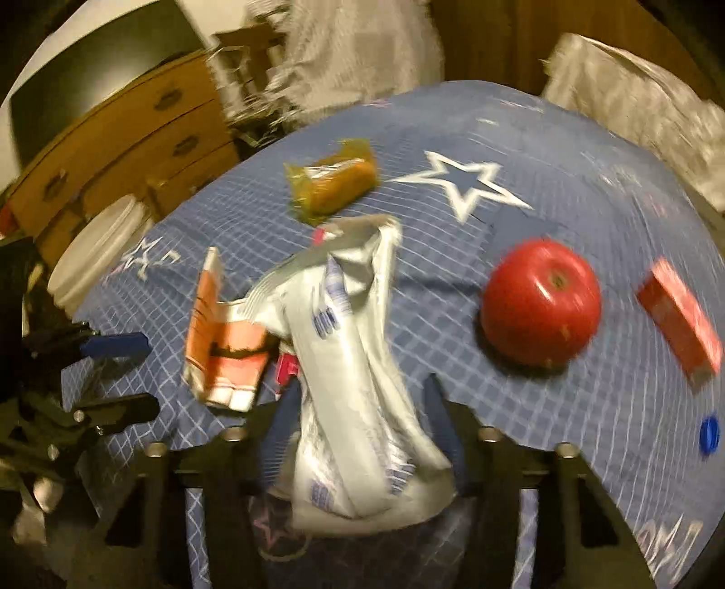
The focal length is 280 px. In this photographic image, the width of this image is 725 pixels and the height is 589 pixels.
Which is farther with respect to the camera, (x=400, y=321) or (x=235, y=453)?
(x=400, y=321)

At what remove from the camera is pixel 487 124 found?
41.1 centimetres

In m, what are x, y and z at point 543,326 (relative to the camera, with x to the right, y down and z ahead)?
(0.096, 0.008, 0.124)

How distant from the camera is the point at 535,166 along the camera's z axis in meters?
0.316

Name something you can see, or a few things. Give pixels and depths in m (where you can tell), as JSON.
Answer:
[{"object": "white bin", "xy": [95, 253]}, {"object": "wooden dresser", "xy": [122, 135]}, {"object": "red apple", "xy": [542, 304], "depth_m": 0.124}, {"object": "red box", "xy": [679, 325]}, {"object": "yellow wrapper", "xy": [332, 181], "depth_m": 0.253}, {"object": "crumpled white wrapper", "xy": [349, 390], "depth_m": 0.101}]

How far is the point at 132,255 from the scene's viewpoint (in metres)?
0.261

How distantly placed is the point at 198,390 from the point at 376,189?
0.841ft

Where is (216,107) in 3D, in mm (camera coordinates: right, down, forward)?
(-481, -676, 649)

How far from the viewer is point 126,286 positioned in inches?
8.99

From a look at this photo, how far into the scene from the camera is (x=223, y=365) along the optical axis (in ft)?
0.492

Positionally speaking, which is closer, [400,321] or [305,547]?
[305,547]

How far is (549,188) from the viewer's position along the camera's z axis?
0.282m

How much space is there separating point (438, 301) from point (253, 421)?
6.01 inches

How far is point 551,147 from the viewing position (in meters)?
0.363

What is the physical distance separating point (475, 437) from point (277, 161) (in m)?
0.413

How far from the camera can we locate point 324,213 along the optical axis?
0.856 feet

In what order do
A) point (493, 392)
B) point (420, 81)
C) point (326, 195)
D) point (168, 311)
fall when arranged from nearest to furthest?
point (493, 392) < point (168, 311) < point (326, 195) < point (420, 81)

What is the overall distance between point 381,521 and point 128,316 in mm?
275
